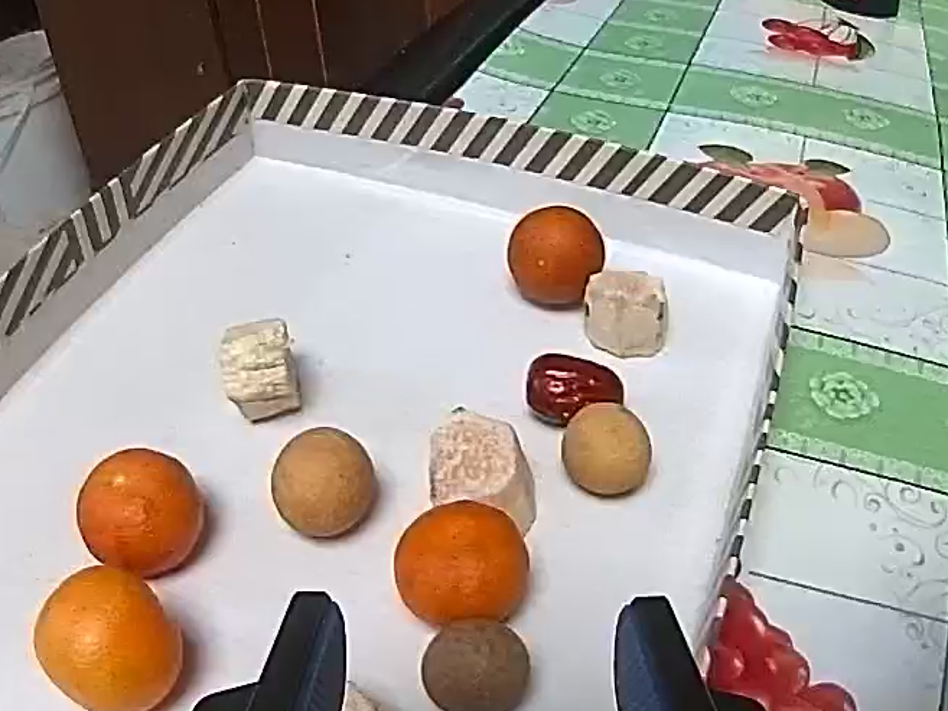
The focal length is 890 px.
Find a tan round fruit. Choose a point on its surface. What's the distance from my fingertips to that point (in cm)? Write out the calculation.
Where the fingertips would meet: pixel (475, 643), depth ≈ 13.1 cm
Tan round fruit: pixel (321, 482), depth ≈ 21.4 cm
Forward = object depth − fingertip depth = 21.4 − 13.1 = 8.3 cm
Right of the fingertips ≈ -3.8 cm
Down from the fingertips ≈ -1.8 cm
Straight-line distance = √(forward² + right² + down²) = √(8.3² + (-3.8)² + (-1.8)²) = 9.3 cm
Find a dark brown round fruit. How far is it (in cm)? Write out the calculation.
Location: (475, 664)
Edge pixels: (420, 672), (531, 672)
Size in pixels = 531 − 420 = 111 px
Actual size ≈ 2.4 cm
Depth = focal length × actual size ÷ size in pixels = 890 × 2.4 ÷ 111 = 19.2 cm
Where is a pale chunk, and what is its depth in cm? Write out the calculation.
Location: (625, 313)
Edge pixels: (583, 307), (669, 321)
Size in pixels = √((669 − 583)² + (321 − 307)²) = 87 px
Actual size ≈ 2.7 cm
Depth = focal length × actual size ÷ size in pixels = 890 × 2.7 ÷ 87 = 27.6 cm
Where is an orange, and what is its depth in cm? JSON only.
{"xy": [462, 563], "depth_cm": 19.4}
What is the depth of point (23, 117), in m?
1.606
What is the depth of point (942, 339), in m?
0.286
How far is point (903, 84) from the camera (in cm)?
43.1
